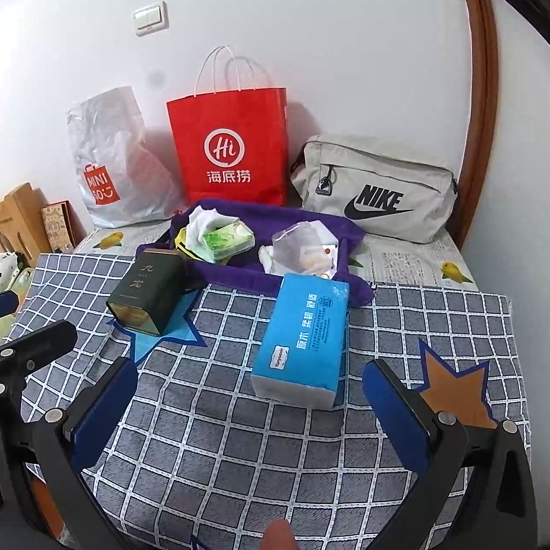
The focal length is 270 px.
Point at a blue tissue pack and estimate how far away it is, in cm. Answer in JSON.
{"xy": [296, 370], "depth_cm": 24.8}
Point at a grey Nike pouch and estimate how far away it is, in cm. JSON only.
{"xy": [394, 191], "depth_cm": 44.1}
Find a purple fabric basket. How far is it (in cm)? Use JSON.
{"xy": [243, 273], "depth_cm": 38.9}
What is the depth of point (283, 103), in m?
0.450
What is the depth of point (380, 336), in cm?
32.5
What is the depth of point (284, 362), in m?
0.255
